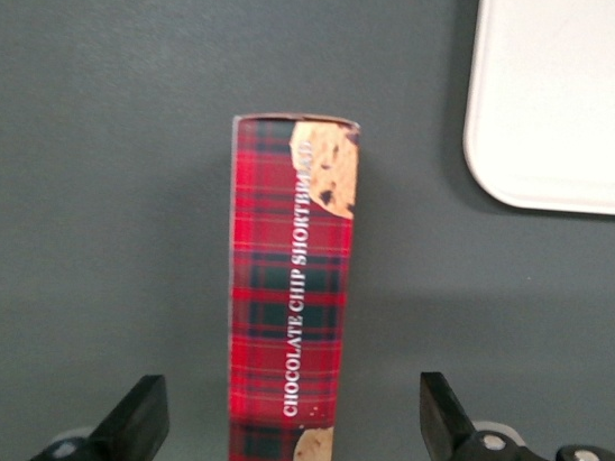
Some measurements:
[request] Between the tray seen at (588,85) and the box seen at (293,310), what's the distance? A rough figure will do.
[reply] about 194 mm
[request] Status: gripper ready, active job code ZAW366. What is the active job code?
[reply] The active job code is ZAW366.
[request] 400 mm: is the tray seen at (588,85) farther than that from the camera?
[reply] no
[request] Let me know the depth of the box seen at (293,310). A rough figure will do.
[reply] about 144 mm
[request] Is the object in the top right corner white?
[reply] Yes, the object in the top right corner is white.
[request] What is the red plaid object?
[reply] It is a box of chocolate chip shortbread.
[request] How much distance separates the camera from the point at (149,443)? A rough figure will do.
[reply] about 134 mm
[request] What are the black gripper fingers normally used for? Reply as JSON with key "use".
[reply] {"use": "grasping and holding objects"}
